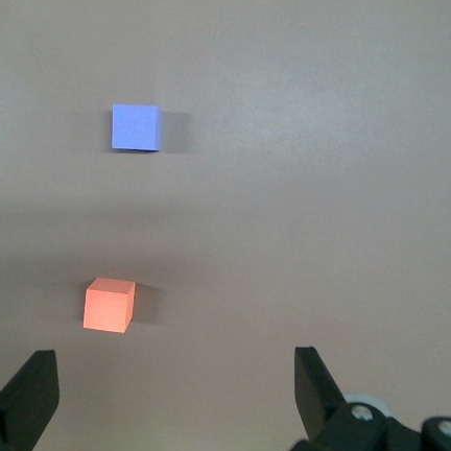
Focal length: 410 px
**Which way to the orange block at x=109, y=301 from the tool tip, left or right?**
left

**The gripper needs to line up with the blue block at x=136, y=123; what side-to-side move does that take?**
3.0 in to the left

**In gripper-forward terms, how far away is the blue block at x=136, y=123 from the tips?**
15.9 in

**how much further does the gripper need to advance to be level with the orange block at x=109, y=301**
16.1 in

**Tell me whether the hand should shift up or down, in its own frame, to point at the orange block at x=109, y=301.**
down

